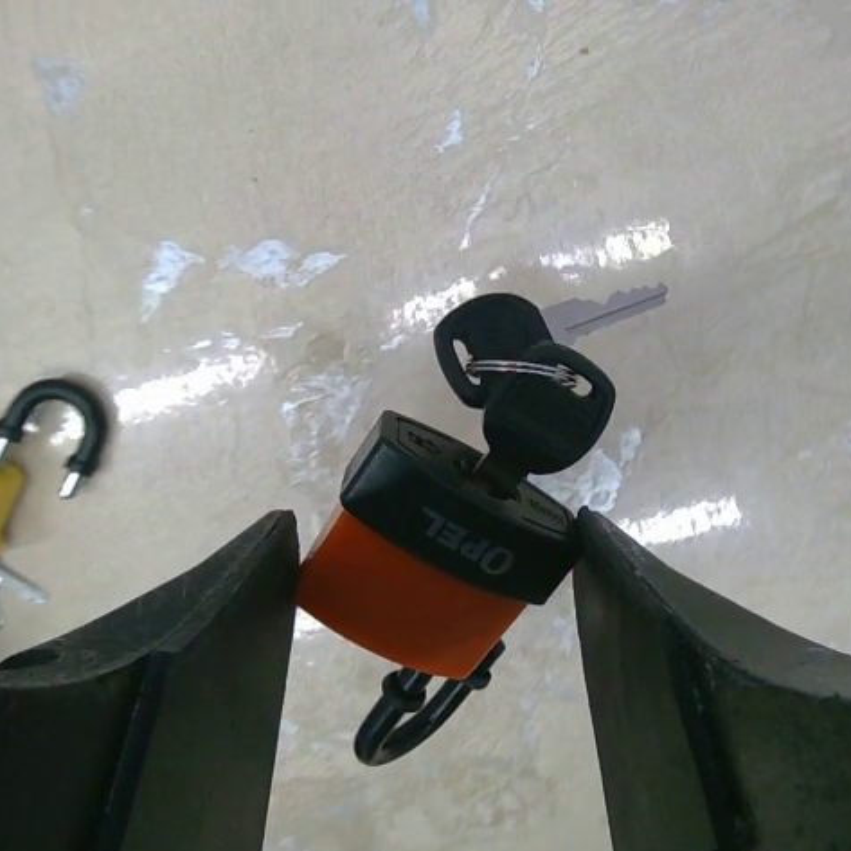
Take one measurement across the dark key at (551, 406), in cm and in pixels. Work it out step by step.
Physical size: about 2.9 cm
Endpoints: (502, 472), (587, 361)
Apparent size = sqrt((587 - 502)^2 + (472 - 361)^2) = 140 px
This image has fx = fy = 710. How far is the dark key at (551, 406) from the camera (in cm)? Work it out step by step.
Distance = focal length * physical size / apparent size = 710 * 2.9 / 140 = 14.7 cm
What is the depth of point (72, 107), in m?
0.235
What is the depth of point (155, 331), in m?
0.247
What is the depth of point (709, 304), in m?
0.228
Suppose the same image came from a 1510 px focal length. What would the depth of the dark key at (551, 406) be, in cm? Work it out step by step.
Distance = focal length * physical size / apparent size = 1510 * 2.9 / 140 = 31.3 cm
